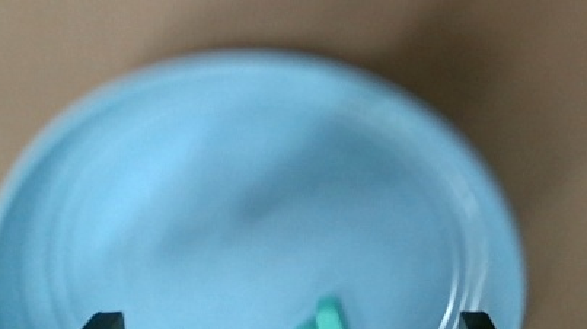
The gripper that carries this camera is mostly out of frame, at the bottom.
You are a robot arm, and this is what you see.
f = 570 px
Question: In the camera's picture, would you move the gripper up or down to point at the blue plate located at x=222, y=192?
Answer: up

Question: What lateral correction lines the TCP up with the blue plate located at x=222, y=192? Report lengths in millimetres.
Answer: left 30

Question: How far forward until the jaws are level with the blue plate located at x=222, y=192? Report lengths in millimetres. Just the number.
Answer: 52

